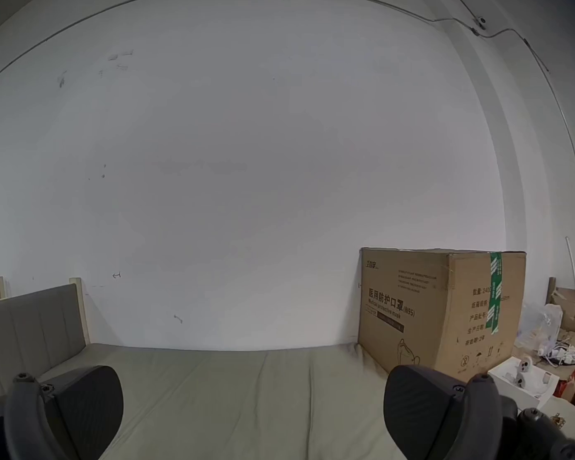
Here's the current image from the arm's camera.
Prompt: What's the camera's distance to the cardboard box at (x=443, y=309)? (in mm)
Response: around 574 mm

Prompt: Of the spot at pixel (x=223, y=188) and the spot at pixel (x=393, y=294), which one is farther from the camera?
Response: the spot at pixel (x=223, y=188)

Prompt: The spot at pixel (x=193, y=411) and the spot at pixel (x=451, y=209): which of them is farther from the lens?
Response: the spot at pixel (x=451, y=209)

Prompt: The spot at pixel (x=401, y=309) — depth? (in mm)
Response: around 787 mm

